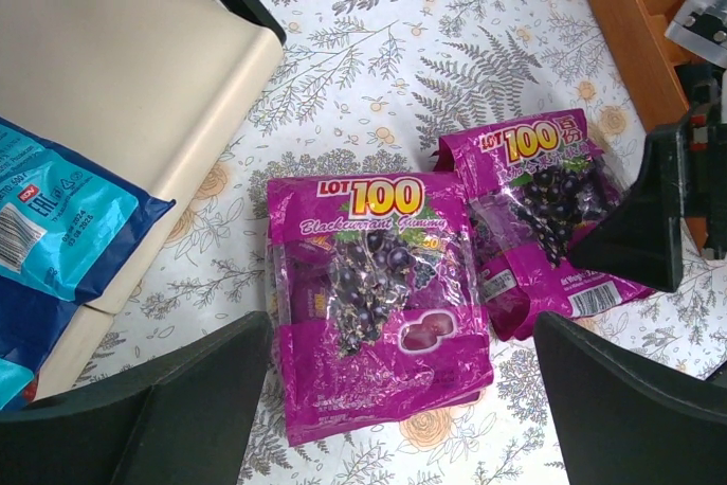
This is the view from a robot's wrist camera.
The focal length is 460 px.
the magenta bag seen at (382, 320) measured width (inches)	4.9
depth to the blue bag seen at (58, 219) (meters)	0.244
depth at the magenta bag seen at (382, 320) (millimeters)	277
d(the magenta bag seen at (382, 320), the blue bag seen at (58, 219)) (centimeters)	18.6
